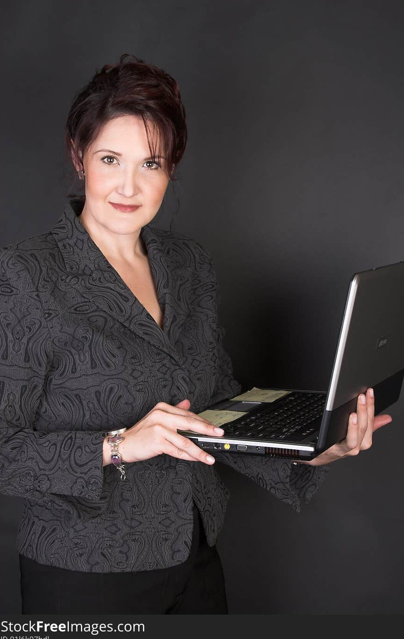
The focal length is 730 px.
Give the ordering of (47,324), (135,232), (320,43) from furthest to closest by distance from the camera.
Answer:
(320,43) → (135,232) → (47,324)

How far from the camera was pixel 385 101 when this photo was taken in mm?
2416

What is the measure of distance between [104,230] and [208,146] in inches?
34.8

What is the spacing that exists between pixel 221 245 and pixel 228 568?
47.6 inches

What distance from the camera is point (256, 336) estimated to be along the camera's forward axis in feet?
8.57

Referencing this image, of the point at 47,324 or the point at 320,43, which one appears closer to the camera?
the point at 47,324

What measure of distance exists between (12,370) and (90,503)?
0.34 metres

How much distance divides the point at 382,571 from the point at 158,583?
4.09 ft

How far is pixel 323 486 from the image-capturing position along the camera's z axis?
262cm

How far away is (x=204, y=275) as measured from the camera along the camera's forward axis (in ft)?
6.70

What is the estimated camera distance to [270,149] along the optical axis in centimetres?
252

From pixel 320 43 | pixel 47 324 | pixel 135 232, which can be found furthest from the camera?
pixel 320 43

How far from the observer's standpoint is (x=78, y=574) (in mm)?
1614

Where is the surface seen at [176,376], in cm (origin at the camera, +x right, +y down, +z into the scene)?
(-6, 13, 170)

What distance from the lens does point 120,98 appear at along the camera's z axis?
66.5 inches

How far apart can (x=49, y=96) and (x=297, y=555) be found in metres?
1.89

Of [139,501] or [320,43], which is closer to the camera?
[139,501]

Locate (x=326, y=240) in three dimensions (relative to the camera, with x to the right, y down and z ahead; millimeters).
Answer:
(434, -274, 2524)

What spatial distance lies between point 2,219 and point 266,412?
1406 mm

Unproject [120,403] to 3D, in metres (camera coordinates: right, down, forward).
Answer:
(-0.18, 0.19, 1.62)

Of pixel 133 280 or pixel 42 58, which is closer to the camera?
pixel 133 280

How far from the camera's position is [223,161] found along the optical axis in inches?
100

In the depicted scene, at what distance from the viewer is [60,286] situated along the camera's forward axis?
162 cm
